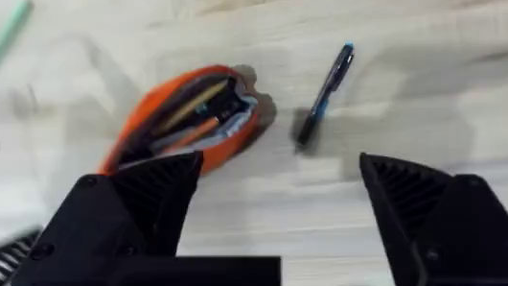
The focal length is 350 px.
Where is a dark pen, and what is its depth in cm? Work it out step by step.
Location: (341, 65)
Edges: (297, 148), (352, 44)
Size in the image = √((352 - 297)² + (148 - 44)²) = 118 px
Physical size ≈ 13.9 cm
Distance from the camera = focal length · physical size / size in the image = 350 · 13.9 / 118 = 41.2 cm
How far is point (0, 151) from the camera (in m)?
0.53
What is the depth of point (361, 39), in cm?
40.4
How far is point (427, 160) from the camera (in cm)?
40.1
